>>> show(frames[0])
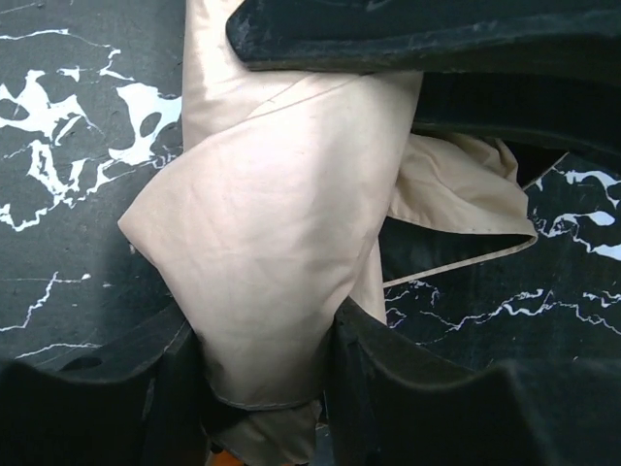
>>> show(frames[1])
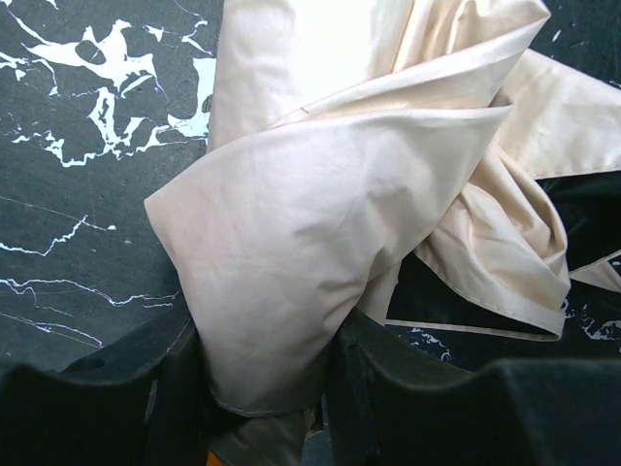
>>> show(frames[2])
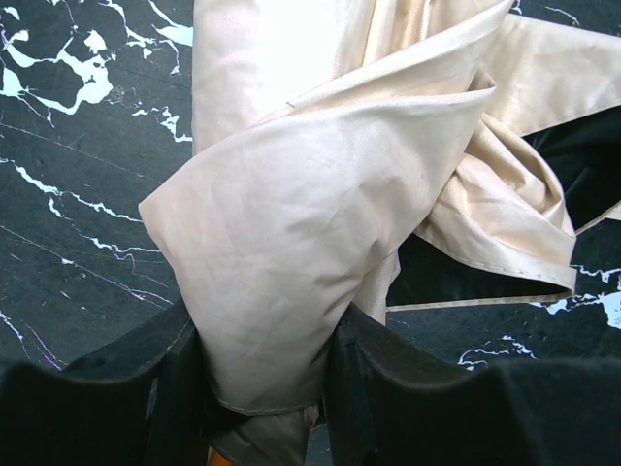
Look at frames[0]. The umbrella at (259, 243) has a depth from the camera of 9 centimeters.
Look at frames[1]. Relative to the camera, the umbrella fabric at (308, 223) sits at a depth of 9 centimeters.
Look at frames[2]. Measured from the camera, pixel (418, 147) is 10 centimeters away.
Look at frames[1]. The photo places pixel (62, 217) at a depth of 14 centimeters.
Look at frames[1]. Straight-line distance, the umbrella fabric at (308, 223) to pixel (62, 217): 10 centimeters.
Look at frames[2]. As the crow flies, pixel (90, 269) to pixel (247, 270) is 9 centimeters.
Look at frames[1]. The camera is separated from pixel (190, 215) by 9 centimeters.
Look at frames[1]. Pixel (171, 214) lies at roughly 10 centimeters from the camera.
